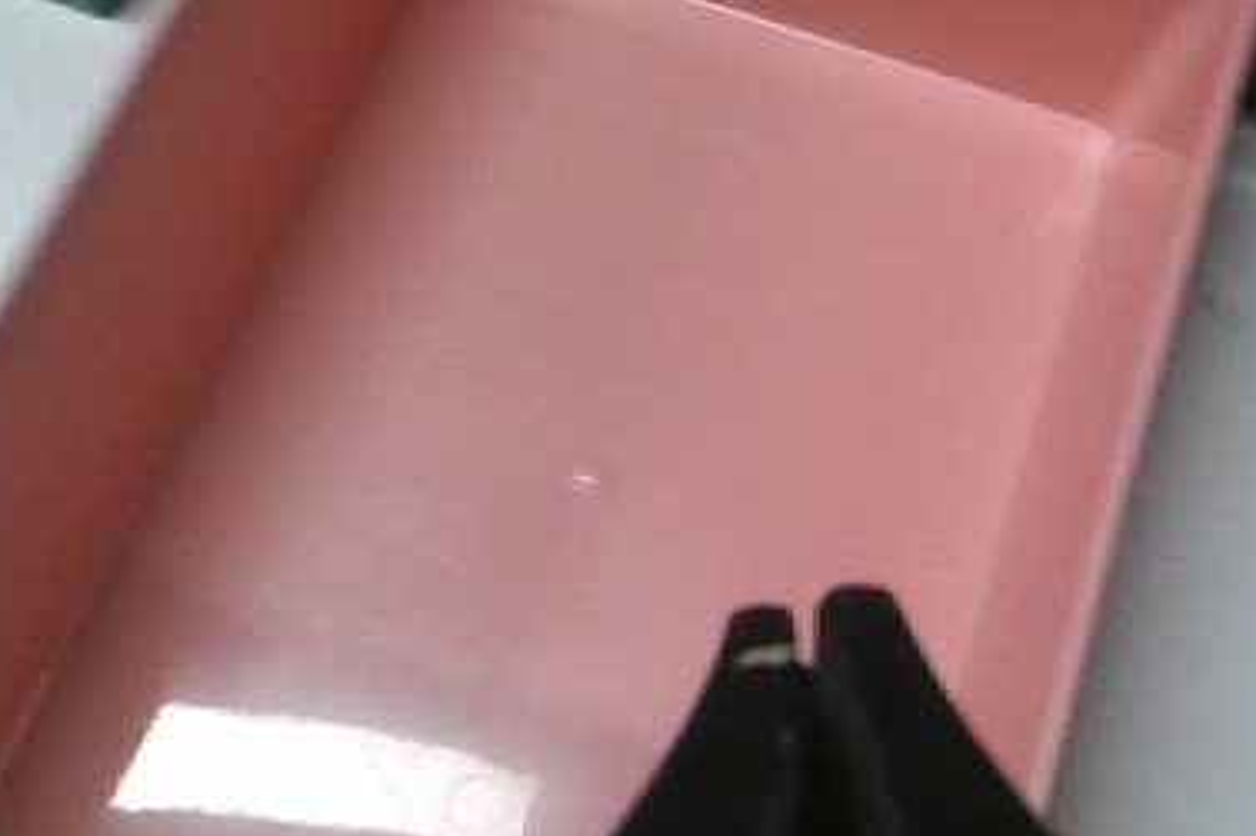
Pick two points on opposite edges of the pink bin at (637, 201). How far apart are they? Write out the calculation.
Physical size ~ 23.2 cm
Edge pixels: (5, 311), (1082, 652)
Apparent size = sqrt((1082 - 5)**2 + (652 - 311)**2) = 1130 px
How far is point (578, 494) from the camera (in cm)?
43.2
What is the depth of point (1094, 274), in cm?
45.2
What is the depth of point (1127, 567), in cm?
44.7
